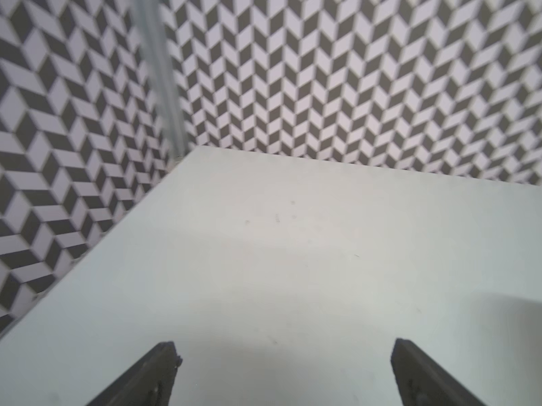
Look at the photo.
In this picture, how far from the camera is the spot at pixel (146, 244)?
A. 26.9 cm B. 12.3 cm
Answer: A
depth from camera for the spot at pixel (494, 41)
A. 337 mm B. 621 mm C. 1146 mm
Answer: A
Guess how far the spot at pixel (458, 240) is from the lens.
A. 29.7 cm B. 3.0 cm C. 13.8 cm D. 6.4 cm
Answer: A
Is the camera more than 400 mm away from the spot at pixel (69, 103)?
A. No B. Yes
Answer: A
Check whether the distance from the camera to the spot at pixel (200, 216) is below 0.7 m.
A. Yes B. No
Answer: A
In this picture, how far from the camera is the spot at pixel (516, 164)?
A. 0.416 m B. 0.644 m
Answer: A
